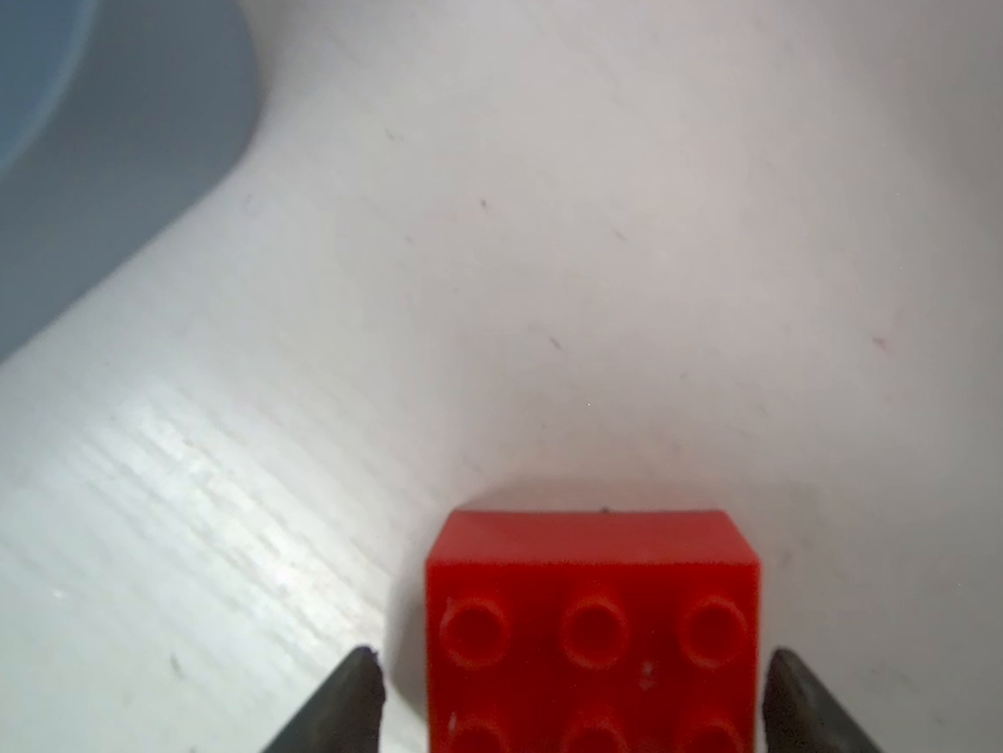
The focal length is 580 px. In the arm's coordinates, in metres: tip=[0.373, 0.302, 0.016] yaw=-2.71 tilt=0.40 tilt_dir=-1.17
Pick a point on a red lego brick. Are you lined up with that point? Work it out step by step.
Red lego brick: at (591, 644)
Going straight down, the gripper lands at: (562, 681)
Gap right in the image ≈ 0.004 m
Gap up in the image ≈ 0.015 m
Image right, in the arm's axes = (cos(yaw), sin(yaw)) = (cos(-2.71), sin(-2.71)) = (-0.908, -0.418)
Image up, in the arm's axes = (-sin(yaw), cos(yaw)) = (0.418, -0.908)
Move = gap right · image right + gap up · image up = 0.004 · (-0.908, -0.418) + 0.015 · (0.418, -0.908) = (0.003, -0.015) m
Target = tip + move = (0.373, 0.302) + (0.003, -0.015) = (0.376, 0.287) m
Distance to move = √(0.003² + (-0.015)²) = 0.015 m
Lined up (within 0.02 m)? 0.015 < 0.02, so yes
